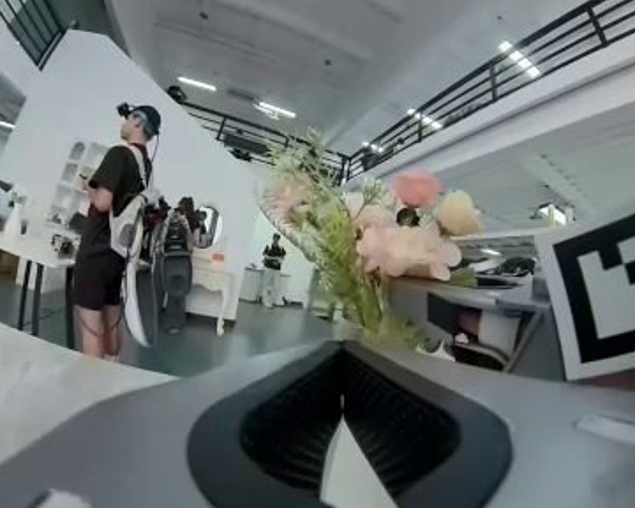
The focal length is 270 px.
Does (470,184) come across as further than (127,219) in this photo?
Yes

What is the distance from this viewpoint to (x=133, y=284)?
3.831ft

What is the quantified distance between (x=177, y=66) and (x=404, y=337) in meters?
9.15

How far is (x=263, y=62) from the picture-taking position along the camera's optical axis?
5.85 metres

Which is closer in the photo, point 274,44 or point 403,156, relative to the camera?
point 403,156

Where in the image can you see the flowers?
(360,237)

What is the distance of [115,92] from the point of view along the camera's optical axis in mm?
2773

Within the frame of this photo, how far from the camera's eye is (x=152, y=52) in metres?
5.25

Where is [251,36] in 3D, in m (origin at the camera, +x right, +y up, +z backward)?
(-1.713, 5.099, -5.026)

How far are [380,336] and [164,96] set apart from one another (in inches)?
164.46

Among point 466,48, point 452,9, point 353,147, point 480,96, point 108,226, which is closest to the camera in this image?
point 108,226

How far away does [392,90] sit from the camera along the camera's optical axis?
4.94 m

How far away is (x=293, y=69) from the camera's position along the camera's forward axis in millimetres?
5975

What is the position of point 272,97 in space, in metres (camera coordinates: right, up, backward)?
(-1.463, 4.712, -7.232)

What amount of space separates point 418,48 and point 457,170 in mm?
3224

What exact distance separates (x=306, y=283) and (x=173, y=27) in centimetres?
718.0

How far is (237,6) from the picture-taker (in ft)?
13.77

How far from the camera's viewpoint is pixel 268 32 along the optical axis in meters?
4.89
